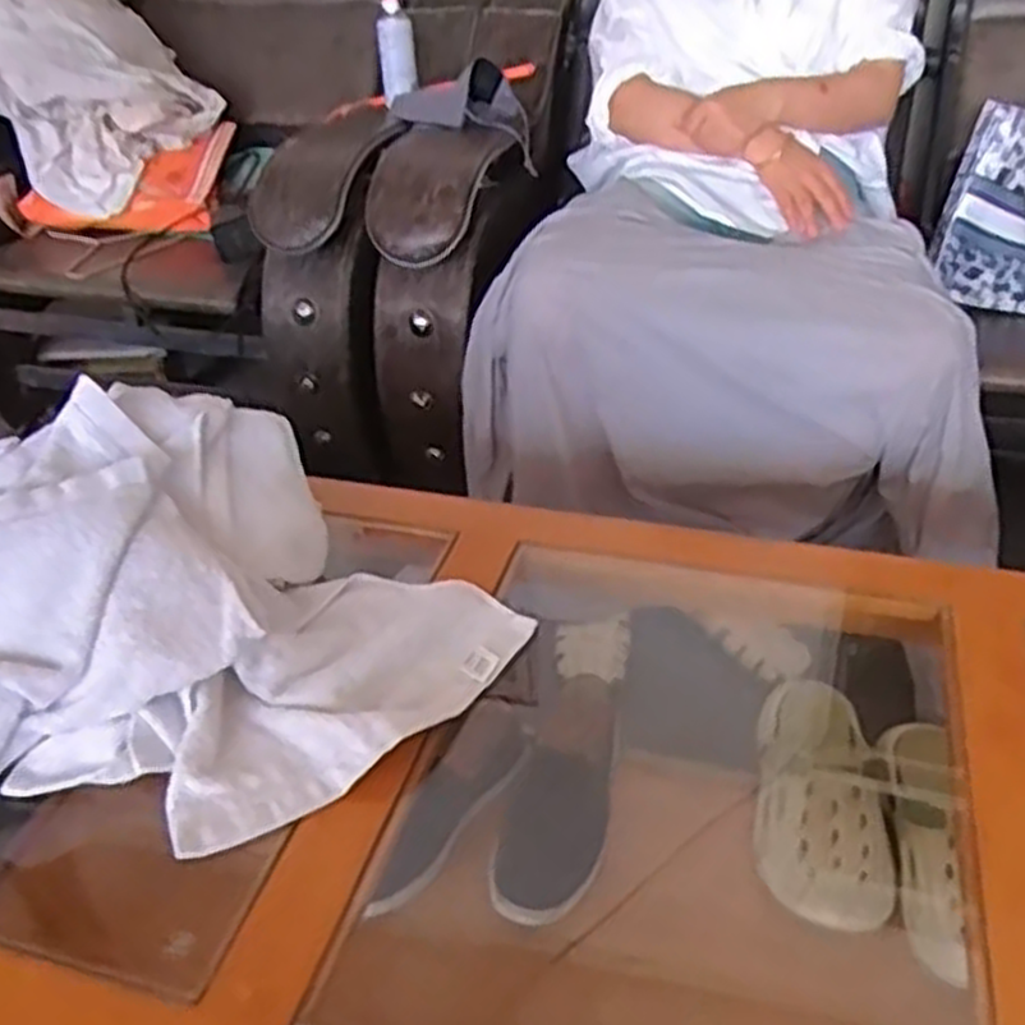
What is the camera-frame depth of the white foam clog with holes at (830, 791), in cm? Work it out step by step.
Edge pixels: (798, 679), (839, 931)
True size parallel to the image plane ≈ 24.4 cm
Apparent size = √((839 - 798)² + (931 - 679)²) = 255 px
Focal length ≈ 1000 px
Distance = focal length · true size / apparent size = 1000 · 24.4 / 255 = 95.7 cm
